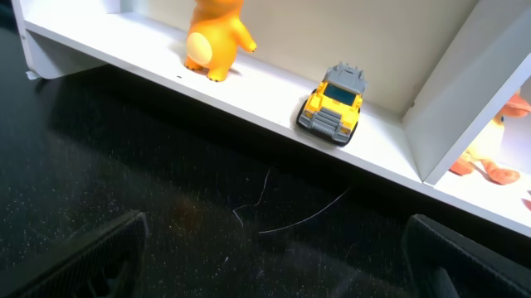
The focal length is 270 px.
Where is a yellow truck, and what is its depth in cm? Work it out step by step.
Location: (333, 103)
Edges: (314, 90), (359, 112)
Size in the image = sqrt((359 - 314)**2 + (112 - 90)**2) = 50 px
Physical size ~ 5.4 cm
Distance from the camera = focal length * physical size / size in the image = 270 * 5.4 / 50 = 29.2 cm
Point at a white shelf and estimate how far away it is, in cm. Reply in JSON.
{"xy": [274, 124], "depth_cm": 31.0}
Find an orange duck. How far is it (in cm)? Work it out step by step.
Location: (214, 37)
Edges: (187, 40), (254, 40)
Size in the image = 254 - 187 = 67 px
Physical size ~ 8.3 cm
Distance from the camera = focal length * physical size / size in the image = 270 * 8.3 / 67 = 33.4 cm
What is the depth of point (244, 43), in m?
0.331
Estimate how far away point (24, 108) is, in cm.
34.8
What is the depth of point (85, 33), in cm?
36.0
